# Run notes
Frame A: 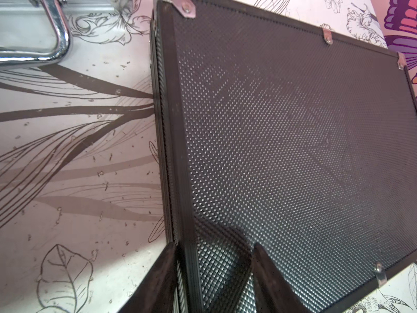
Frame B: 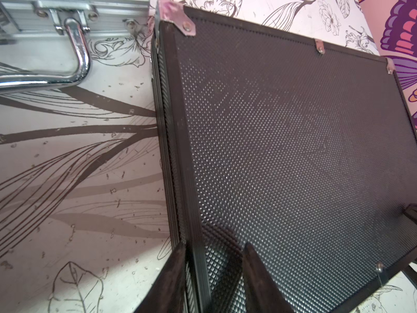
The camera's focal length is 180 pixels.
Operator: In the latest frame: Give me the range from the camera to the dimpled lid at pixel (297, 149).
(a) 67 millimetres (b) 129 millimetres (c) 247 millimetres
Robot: (b)
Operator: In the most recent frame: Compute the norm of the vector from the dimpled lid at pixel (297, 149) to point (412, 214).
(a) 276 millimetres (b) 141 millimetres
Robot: (b)
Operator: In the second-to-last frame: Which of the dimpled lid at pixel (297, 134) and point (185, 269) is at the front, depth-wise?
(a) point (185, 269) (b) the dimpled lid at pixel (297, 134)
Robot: (a)
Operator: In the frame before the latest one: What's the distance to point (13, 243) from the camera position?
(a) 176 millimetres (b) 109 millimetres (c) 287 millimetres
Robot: (b)
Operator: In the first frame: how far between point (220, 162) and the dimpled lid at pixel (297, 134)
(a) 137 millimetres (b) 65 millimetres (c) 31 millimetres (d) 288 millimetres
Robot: (b)
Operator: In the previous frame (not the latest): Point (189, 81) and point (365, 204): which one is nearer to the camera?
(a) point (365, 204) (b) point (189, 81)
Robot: (b)
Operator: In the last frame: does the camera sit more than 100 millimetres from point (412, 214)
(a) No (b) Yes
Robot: (b)
